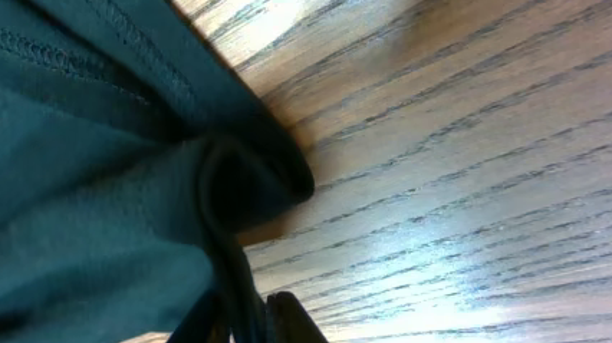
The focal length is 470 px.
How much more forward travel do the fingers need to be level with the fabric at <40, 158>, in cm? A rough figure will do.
Roughly 6 cm ahead of the tips.
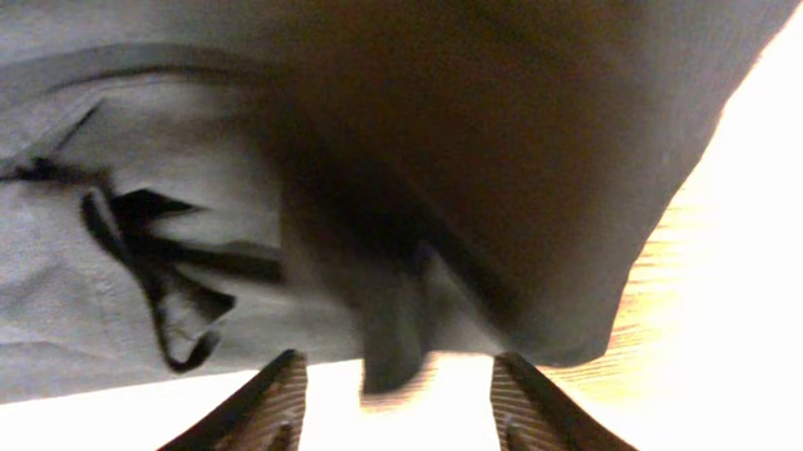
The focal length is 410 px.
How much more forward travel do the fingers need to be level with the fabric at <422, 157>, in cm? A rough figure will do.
Roughly 8 cm ahead of the tips.
